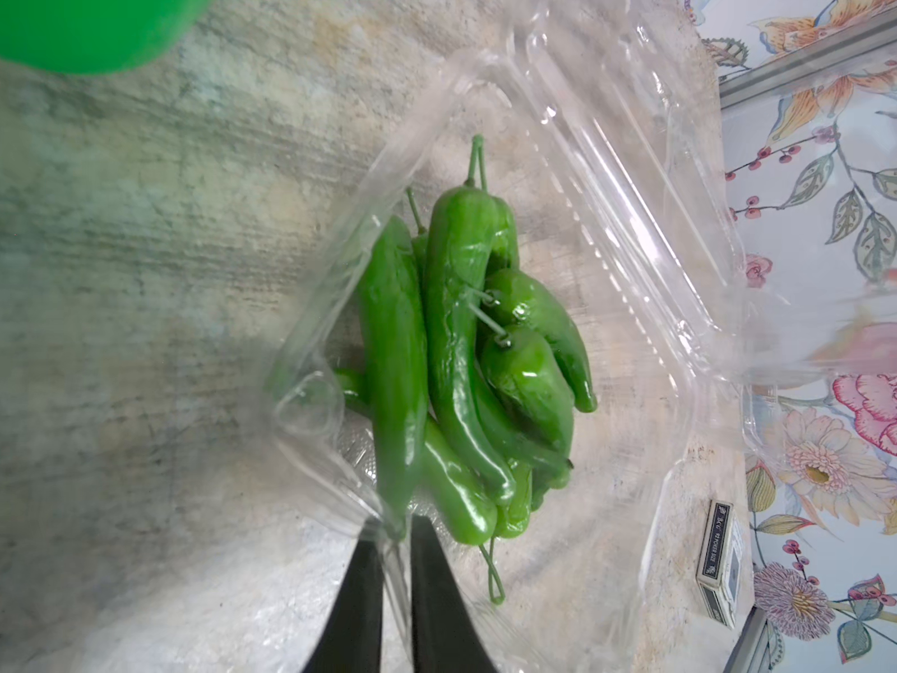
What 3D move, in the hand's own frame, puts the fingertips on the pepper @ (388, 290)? 4 millimeters left / 46 millimeters up / 43 millimeters forward
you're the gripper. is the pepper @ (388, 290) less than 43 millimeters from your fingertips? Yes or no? No
